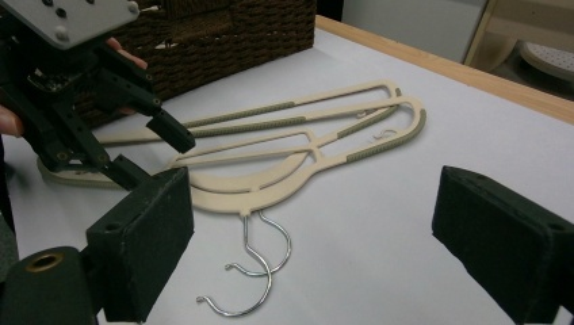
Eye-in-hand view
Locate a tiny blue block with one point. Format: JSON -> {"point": null}
